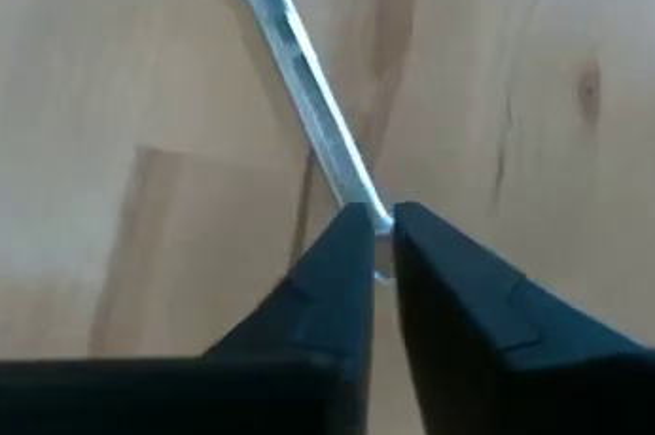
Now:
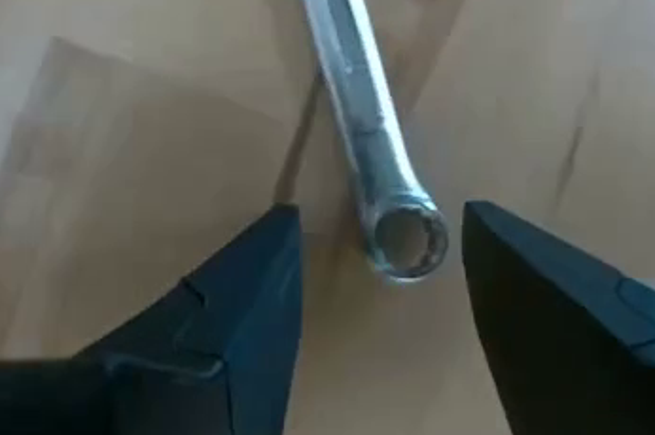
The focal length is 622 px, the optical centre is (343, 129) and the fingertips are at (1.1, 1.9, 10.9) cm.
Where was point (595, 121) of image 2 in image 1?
[513, 143]
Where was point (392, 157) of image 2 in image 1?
[368, 198]
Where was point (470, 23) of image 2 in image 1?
[410, 91]
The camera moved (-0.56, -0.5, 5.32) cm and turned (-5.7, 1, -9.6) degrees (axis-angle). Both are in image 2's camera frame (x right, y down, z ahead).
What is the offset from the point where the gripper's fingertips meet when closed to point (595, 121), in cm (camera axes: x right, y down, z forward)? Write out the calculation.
Match in image 1: (513, 143)
Lens distortion: small
With the camera's turn undone = (513, 143) rotated by (5.7, -1, 9.6) degrees = (502, 109)
Parallax in x = 502 - 595 = -93 px
Pixels from centre = 502 - 343 = 159 px
Depth = (focal length · move right - pixels from centre · move ahead) / parallax = (622 · (-0.56) - 159 · 5.32) / (-93) = (-348.32 - 845.88) / (-93) = -1194.2 / (-93) = 12.8 cm
Right of the camera = (x - centre x) · depth / focal length = (595 - 343) · 12.8 / 622 = 5.2 cm
Down from the camera = (y - centre y) · depth / focal length = (121 - 129) · 12.8 / 622 = -0.2 cm
Offset = (right, down, depth) - fingertips = (5.2, -0.2, 12.8) - (1.1, 1.9, 10.9) = (4.1, -2.1, 1.9) cm
Between the fingers? no
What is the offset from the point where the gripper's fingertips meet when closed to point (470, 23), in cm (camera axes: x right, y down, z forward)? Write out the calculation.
Match in image 1: (410, 91)
Lens distortion: small
With the camera's turn undone = (410, 91) rotated by (5.7, -1, 9.6) degrees = (410, 40)
Parallax in x = 410 - 470 = -60 px
Pixels from centre = 410 - 343 = 67 px
Depth = (focal length · move right - pixels from centre · move ahead) / parallax = (622 · (-0.56) - 67 · 5.32) / (-60) = (-348.32 - 356.44) / (-60) = -704.76 / (-60) = 11.7 cm
Right of the camera = (x - centre x) · depth / focal length = (470 - 343) · 11.7 / 622 = 2.4 cm
Down from the camera = (y - centre y) · depth / focal length = (23 - 129) · 11.7 / 622 = -2.0 cm
Offset = (right, down, depth) - fingertips = (2.4, -2.0, 11.7) - (1.1, 1.9, 10.9) = (1.3, -3.9, 0.8) cm
Between the fingers? no
